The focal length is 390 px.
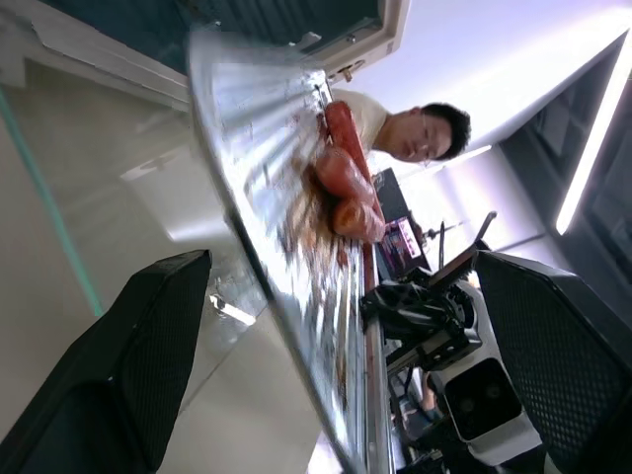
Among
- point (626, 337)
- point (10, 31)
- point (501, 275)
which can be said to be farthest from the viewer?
point (10, 31)

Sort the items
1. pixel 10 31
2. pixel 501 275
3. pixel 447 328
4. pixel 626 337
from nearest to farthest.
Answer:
pixel 626 337 < pixel 501 275 < pixel 10 31 < pixel 447 328

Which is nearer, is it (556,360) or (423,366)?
(556,360)

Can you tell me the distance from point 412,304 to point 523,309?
0.501ft

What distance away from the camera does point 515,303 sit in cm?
8.1

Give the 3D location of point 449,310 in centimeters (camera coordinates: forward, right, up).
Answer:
(24.0, 8.3, -4.4)

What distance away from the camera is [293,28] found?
1.196ft

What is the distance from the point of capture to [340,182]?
7.05 inches

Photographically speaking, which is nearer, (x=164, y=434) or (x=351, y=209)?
(x=164, y=434)

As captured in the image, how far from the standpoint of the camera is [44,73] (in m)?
0.18

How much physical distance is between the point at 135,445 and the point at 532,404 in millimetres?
72

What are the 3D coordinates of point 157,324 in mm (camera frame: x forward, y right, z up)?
(68, -28, -15)

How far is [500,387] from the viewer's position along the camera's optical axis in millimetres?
215

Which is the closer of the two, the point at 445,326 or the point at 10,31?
the point at 10,31

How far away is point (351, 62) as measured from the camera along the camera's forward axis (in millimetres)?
388

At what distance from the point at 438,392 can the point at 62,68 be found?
0.28m

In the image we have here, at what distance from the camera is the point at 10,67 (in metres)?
0.17

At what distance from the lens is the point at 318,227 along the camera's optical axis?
0.509 feet

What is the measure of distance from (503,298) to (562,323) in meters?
0.02

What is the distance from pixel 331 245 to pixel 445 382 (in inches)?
5.04

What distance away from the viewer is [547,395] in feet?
0.23

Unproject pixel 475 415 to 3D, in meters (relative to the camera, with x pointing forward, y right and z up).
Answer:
(0.219, 0.091, -0.101)
